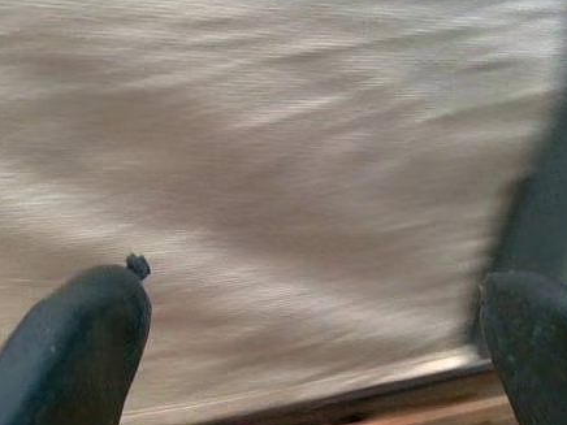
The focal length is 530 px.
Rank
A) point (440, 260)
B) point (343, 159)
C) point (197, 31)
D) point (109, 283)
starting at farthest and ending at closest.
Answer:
point (440, 260), point (343, 159), point (197, 31), point (109, 283)

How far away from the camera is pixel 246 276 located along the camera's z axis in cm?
26.0

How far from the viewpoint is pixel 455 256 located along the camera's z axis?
29.9cm

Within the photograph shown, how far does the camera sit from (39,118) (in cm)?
20.3

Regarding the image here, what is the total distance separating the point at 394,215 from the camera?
0.889 ft

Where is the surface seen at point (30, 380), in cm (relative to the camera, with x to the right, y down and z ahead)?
(-2.9, 1.9, 6.0)

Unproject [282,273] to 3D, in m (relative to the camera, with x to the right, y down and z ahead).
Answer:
(0.000, 0.031, 0.266)

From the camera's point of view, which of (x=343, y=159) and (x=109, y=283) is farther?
(x=343, y=159)

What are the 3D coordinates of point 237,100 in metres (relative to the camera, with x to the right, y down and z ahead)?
(-0.019, -0.045, 0.217)

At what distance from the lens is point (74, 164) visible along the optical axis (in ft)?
0.700

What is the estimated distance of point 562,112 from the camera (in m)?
0.273

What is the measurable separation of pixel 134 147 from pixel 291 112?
6.7 centimetres

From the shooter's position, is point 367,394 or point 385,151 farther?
point 367,394

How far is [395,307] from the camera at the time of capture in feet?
0.995

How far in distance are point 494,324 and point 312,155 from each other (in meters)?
0.149

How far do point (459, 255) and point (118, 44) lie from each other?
0.687ft

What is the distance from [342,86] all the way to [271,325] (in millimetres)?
127

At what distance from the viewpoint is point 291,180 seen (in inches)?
9.56

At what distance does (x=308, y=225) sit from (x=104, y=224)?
0.311ft

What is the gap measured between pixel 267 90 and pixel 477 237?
153 millimetres

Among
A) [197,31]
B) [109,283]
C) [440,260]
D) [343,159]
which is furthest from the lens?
[440,260]

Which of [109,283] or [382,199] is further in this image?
[382,199]

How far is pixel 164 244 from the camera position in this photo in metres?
0.239
